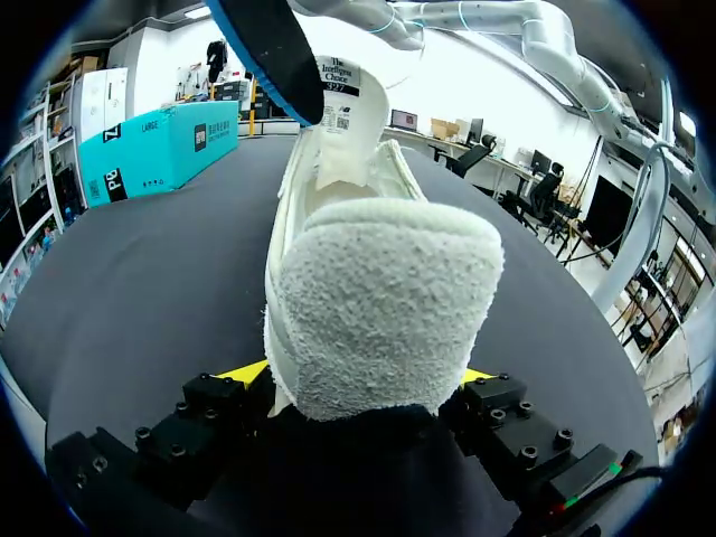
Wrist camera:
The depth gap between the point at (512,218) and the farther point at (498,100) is 204.0 cm.
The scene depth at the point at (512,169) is 283.1 cm.
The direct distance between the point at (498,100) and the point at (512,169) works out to 120.7 cm.
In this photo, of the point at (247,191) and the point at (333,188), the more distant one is the point at (247,191).
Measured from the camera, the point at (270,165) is 43.5 cm away.
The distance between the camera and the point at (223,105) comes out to 40.9 cm.
